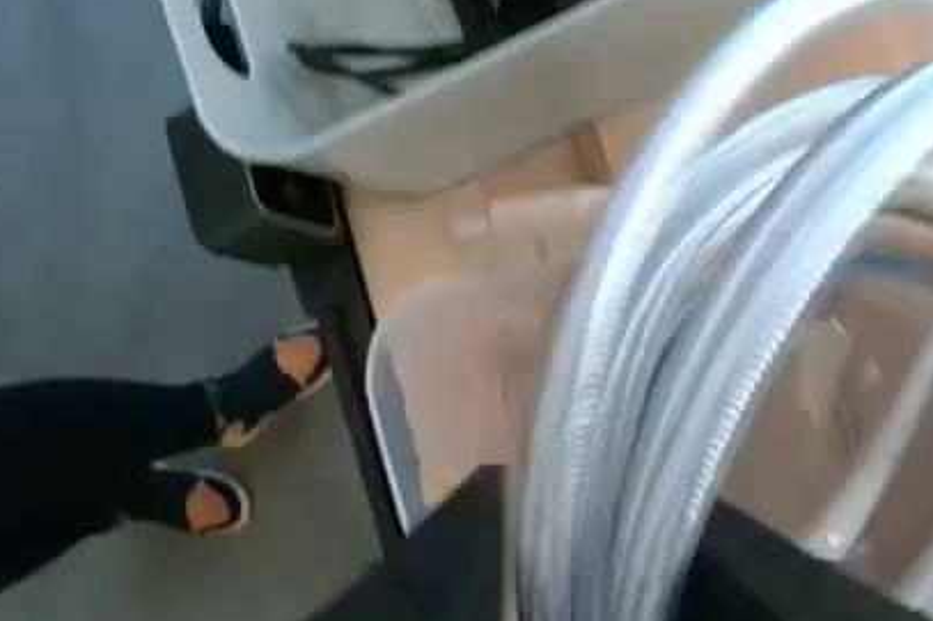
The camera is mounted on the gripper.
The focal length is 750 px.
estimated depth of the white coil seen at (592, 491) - 0.085 metres
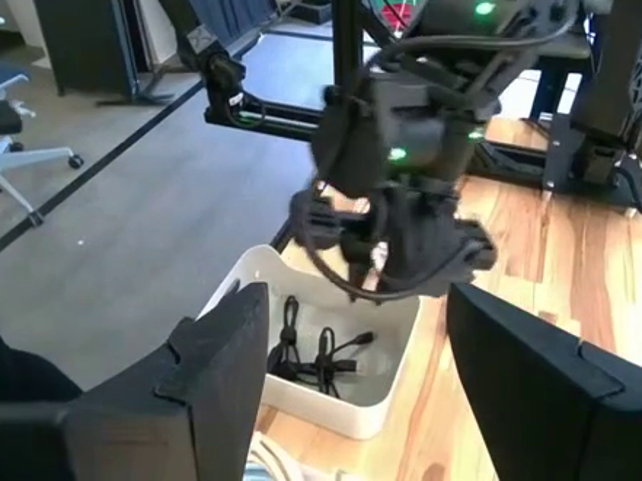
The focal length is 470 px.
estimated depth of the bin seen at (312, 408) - 0.425 metres
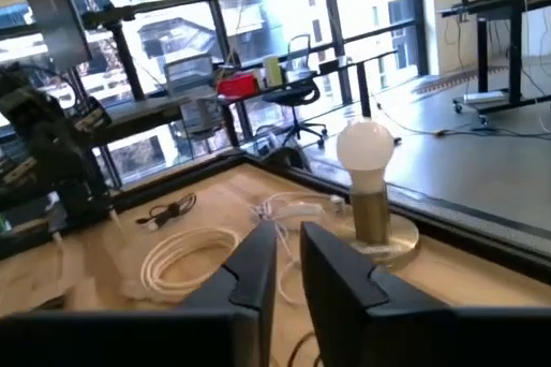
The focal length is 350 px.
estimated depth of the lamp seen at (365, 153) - 0.347 metres
